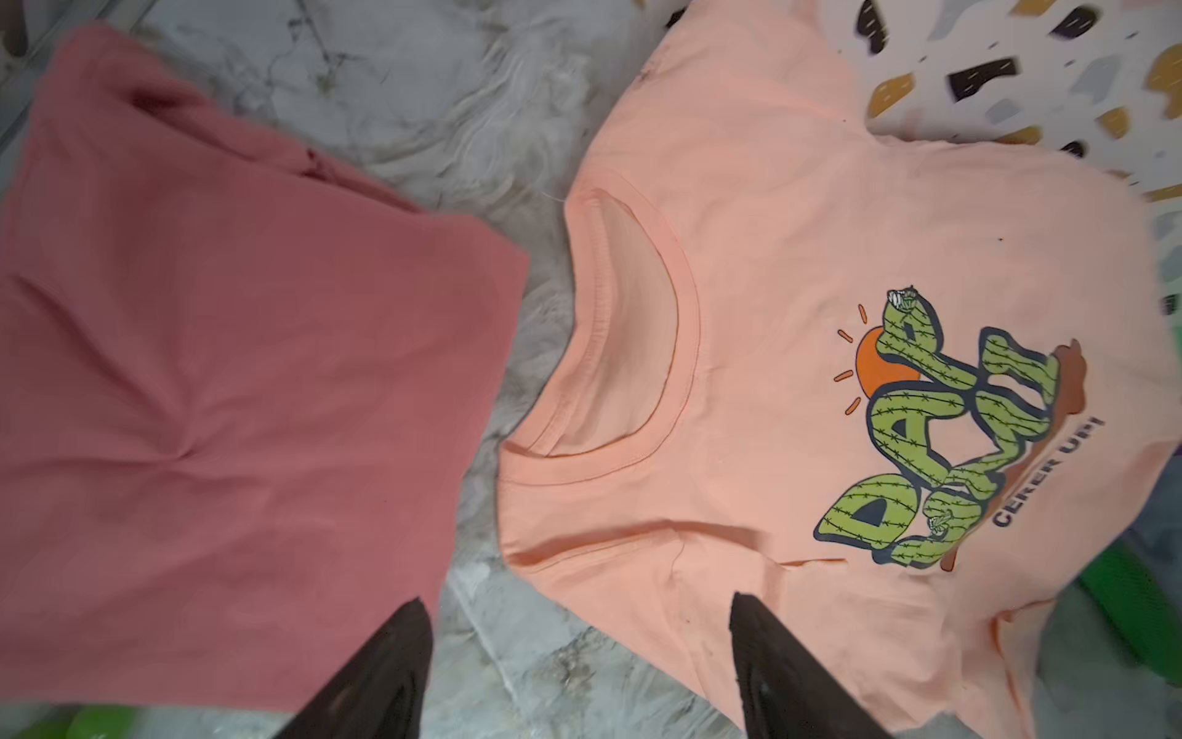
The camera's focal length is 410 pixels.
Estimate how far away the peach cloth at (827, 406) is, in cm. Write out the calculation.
Physical span: about 46.5 cm
Edge pixels: (688, 686), (959, 145)
Span in pixels = sqrt((959 - 688)^2 + (686 - 145)^2) = 605 px
Distance from the camera = focal length * physical span / span in pixels = 410 * 46.5 / 605 = 31.5 cm
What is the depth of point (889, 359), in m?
0.329
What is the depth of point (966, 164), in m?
0.356
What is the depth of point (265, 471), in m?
0.178
